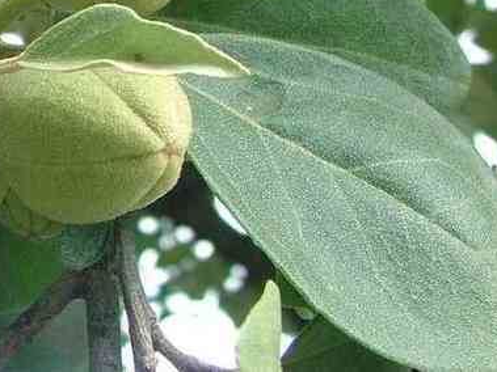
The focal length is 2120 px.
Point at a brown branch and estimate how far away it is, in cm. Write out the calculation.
Pixel: (135, 301)
Opposite edges: (121, 222), (147, 371)
Apparent size = sqrt((147 - 121)^2 + (371 - 222)^2) = 151 px
Real size ≈ 2.1 cm
Depth = focal length * real size / apparent size = 2120 * 2.1 / 151 = 29.5 cm
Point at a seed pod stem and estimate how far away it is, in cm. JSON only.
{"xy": [1, 12], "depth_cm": 28.8}
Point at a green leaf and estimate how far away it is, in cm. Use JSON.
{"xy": [323, 8], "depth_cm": 31.9}
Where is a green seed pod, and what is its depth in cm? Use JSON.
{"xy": [84, 144], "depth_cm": 25.6}
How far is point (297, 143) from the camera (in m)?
0.291
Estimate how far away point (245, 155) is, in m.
0.288
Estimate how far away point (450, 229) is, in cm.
28.3
